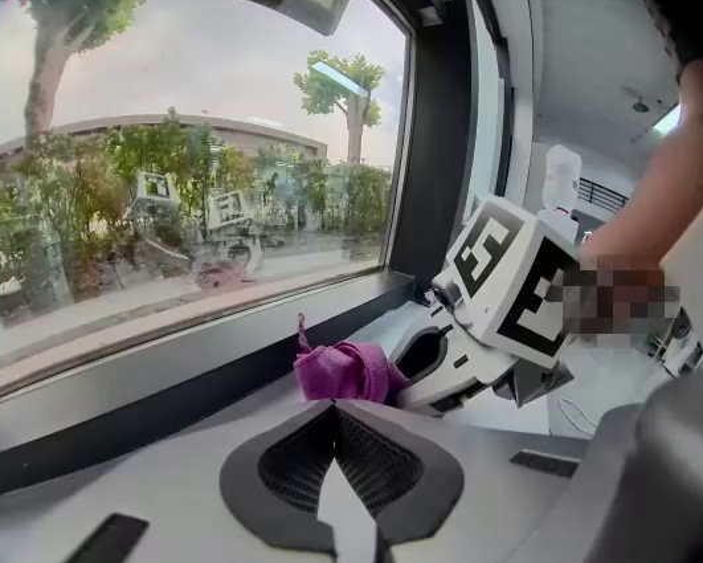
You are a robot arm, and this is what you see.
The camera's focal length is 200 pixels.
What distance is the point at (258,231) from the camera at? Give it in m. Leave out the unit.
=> 0.230
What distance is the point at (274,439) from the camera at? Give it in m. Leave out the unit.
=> 0.056
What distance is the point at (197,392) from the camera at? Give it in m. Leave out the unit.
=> 0.120
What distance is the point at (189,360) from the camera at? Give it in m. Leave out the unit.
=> 0.129
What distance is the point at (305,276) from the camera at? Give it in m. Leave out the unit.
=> 0.307
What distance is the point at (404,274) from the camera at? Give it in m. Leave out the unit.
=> 0.438
